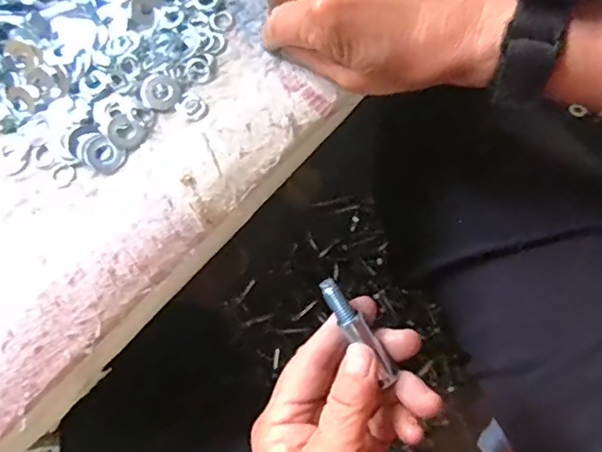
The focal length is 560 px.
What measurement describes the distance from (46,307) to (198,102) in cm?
13.9

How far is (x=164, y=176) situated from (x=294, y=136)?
0.08 metres

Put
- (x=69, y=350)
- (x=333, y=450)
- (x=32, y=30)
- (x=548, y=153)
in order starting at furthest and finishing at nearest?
(x=548, y=153), (x=32, y=30), (x=69, y=350), (x=333, y=450)

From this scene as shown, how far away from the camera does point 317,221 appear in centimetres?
80.8

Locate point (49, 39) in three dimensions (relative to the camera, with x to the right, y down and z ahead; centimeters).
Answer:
(-15.2, -11.3, 33.6)

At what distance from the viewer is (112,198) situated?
0.31m

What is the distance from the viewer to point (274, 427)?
26.4 centimetres

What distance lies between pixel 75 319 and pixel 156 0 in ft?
0.65

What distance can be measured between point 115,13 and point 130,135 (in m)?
0.09

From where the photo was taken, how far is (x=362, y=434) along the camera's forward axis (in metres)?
0.25

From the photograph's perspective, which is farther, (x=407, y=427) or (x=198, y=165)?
(x=198, y=165)

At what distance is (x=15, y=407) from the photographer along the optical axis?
287 millimetres

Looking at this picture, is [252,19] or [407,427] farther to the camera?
[252,19]

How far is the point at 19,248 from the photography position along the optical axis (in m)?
0.30

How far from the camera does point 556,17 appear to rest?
244mm

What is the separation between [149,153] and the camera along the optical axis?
12.47 inches

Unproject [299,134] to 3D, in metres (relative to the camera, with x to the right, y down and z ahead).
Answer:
(-0.001, -0.052, 0.316)

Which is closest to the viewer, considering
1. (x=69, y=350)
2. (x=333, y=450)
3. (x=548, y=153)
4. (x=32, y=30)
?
(x=333, y=450)

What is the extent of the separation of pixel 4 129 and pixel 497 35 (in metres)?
0.28

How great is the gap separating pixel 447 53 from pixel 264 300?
55.8 centimetres

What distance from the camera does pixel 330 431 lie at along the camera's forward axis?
0.806 feet

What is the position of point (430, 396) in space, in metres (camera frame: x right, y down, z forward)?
(0.060, 0.079, 0.261)

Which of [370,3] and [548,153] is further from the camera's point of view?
[548,153]
